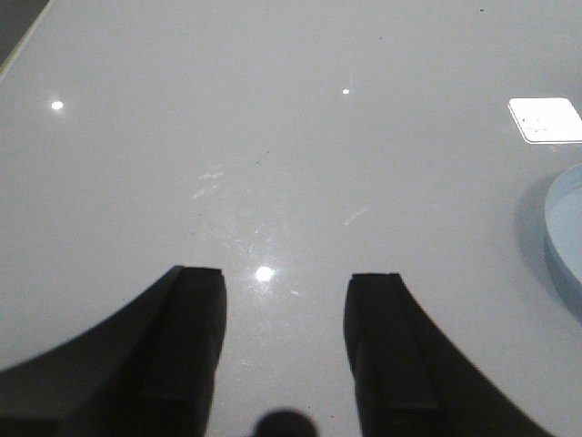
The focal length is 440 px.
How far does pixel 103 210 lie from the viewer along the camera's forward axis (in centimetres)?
40.4

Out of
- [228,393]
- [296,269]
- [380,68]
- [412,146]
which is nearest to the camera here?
[228,393]

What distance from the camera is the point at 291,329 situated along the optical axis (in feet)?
1.073

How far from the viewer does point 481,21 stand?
0.609 meters

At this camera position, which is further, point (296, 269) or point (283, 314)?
point (296, 269)

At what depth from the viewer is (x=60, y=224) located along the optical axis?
39.4 cm

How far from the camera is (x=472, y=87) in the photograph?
0.514m

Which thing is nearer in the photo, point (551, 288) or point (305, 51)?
point (551, 288)

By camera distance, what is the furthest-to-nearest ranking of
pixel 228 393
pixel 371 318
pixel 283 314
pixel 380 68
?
1. pixel 380 68
2. pixel 283 314
3. pixel 228 393
4. pixel 371 318

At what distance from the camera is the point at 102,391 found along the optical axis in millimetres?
65

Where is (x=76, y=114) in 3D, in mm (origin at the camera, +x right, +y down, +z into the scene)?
(-236, -92, 494)

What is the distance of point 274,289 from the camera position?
348 mm

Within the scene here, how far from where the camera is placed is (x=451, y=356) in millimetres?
83

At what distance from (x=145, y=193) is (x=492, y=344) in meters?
0.314

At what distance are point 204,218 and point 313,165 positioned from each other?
0.389ft

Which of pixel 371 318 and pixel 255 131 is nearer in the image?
pixel 371 318

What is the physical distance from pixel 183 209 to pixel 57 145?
0.168 meters

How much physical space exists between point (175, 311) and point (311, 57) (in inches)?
20.02

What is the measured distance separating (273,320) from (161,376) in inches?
10.24

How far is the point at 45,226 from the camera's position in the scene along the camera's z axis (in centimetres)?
39.4

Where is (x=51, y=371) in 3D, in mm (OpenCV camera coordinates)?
(-37, 27, 69)

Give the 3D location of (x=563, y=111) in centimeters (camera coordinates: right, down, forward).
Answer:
(29.2, -9.3, 48.3)

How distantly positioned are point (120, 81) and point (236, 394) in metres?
0.395
